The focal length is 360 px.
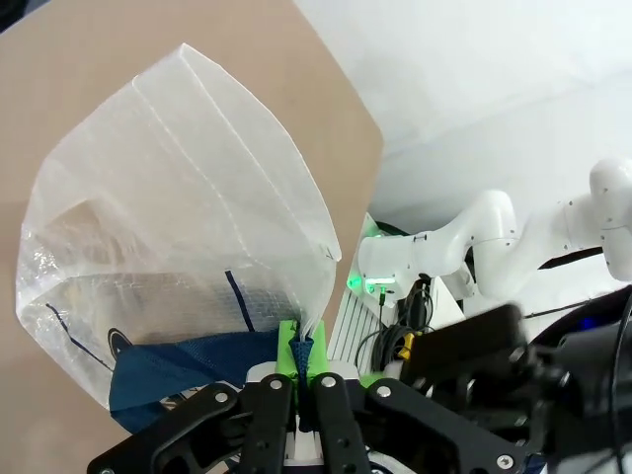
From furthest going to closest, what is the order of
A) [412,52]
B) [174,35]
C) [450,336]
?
1. [412,52]
2. [174,35]
3. [450,336]

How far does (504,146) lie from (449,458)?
1490 millimetres

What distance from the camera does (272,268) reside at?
148 mm

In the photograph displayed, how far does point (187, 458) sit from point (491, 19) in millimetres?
1296

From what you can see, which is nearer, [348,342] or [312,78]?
[312,78]

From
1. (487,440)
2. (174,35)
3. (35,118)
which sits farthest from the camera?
(174,35)

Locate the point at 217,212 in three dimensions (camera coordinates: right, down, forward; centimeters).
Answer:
(-4.1, -1.2, 14.7)

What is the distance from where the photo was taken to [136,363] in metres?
0.171

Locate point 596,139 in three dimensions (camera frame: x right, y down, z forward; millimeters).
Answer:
(1156, -421, 1102)

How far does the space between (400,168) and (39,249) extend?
1.494m

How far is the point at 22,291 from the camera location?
227 mm

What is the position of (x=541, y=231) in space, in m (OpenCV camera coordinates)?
(0.434, -0.020, 0.593)

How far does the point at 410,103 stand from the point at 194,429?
138.9 centimetres

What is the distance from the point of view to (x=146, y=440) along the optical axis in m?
0.075

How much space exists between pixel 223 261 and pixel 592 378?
17.7 centimetres

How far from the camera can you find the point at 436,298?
1172mm

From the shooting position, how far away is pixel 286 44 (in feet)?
1.908

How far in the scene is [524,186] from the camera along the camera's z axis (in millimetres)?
1413

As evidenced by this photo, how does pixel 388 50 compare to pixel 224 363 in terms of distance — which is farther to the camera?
pixel 388 50

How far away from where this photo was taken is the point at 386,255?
0.889 meters

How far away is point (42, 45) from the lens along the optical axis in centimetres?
25.0

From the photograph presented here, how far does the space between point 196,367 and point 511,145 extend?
1479mm

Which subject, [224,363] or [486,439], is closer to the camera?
[486,439]
